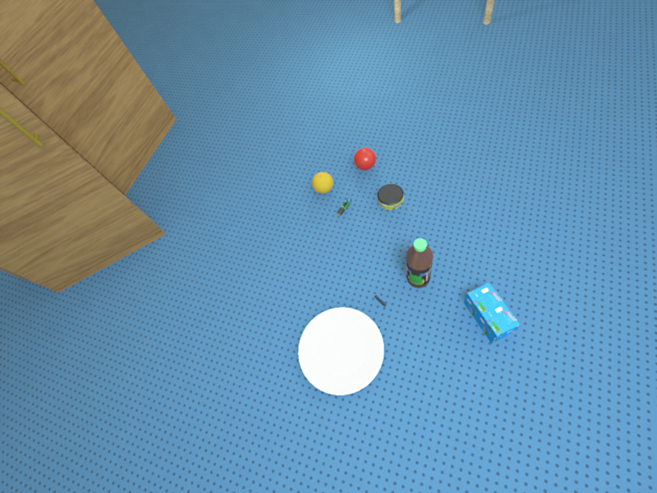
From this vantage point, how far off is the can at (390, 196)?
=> 47.1 in
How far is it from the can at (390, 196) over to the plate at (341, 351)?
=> 20.0 in
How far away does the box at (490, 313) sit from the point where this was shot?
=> 36.5 in
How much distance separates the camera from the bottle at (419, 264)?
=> 37.1 in
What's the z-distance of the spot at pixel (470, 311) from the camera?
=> 39.3 in
